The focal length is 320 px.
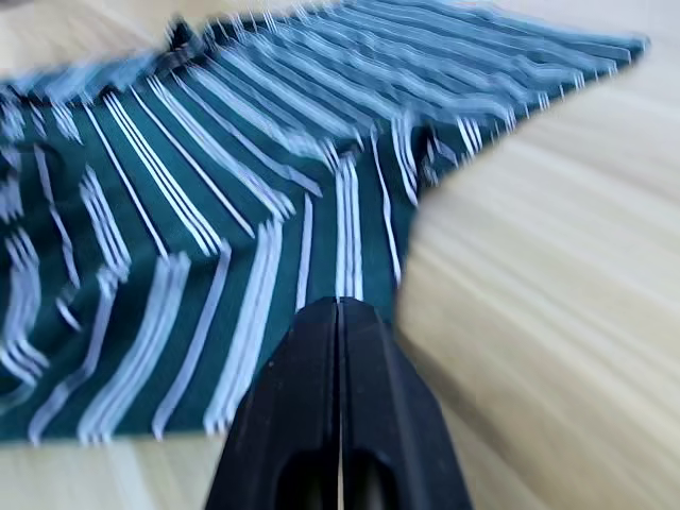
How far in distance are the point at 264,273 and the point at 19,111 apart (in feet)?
0.946

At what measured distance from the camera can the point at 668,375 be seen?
0.098 meters

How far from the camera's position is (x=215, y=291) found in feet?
0.459

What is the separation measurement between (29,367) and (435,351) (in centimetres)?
15.4

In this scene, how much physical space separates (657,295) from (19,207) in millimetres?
297

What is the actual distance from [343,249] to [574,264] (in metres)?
0.093

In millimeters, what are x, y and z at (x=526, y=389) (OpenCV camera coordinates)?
(59, 37, 103)

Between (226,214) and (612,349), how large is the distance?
0.170 metres

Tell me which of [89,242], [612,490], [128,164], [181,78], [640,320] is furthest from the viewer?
[181,78]

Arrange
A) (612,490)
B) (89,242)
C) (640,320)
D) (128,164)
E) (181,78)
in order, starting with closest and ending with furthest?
(612,490) → (640,320) → (89,242) → (128,164) → (181,78)

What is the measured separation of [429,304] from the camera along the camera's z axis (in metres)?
0.127

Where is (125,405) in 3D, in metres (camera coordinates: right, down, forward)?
(-0.077, 0.047, 0.116)

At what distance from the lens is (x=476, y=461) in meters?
0.093

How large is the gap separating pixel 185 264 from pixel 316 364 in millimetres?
106

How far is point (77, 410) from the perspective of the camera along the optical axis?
0.115m

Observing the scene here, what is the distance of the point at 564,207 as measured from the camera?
5.77 inches

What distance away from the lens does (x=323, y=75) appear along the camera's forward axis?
0.259 metres

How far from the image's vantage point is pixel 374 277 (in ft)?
0.447

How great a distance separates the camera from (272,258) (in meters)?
0.148

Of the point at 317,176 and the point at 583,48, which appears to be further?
the point at 583,48

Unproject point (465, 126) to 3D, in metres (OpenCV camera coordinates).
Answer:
(0.072, -0.085, 0.186)

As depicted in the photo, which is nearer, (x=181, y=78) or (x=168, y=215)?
(x=168, y=215)

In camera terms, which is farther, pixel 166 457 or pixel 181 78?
pixel 181 78
